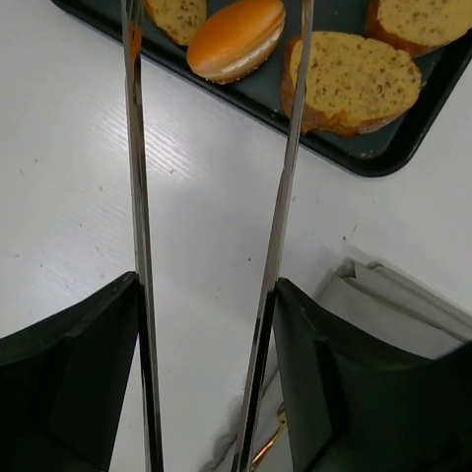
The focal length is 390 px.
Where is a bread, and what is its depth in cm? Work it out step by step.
Location: (416, 26)
Edges: (366, 28), (470, 28)
Apparent span = 470 - 366 = 104 px
Physical span ≈ 8.0 cm
Distance = focal length · physical span / apparent span = 390 · 8.0 / 104 = 30.0 cm
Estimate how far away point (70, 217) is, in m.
0.35
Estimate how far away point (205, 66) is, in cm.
29.2
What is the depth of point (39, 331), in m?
0.09
